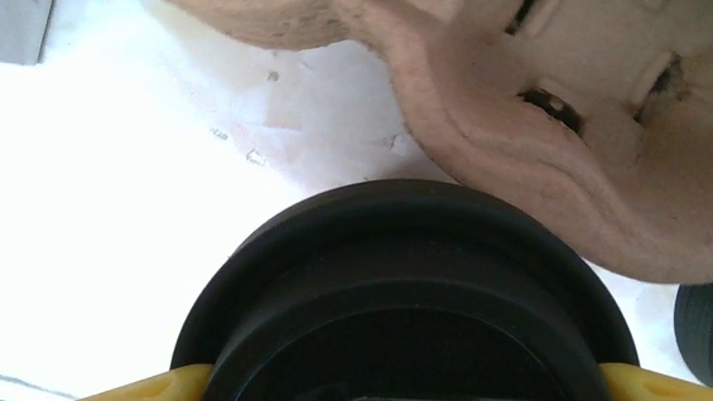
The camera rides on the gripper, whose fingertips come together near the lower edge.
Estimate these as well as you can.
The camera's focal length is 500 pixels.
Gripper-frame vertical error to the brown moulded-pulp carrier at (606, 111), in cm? Move the gripper 3.4 cm up.
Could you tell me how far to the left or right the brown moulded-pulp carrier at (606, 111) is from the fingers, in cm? Around 5.8 cm to the right.
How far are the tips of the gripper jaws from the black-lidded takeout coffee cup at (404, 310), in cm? 2.3 cm.
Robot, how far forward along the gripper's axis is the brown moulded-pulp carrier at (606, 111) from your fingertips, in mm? Estimated 71 mm.
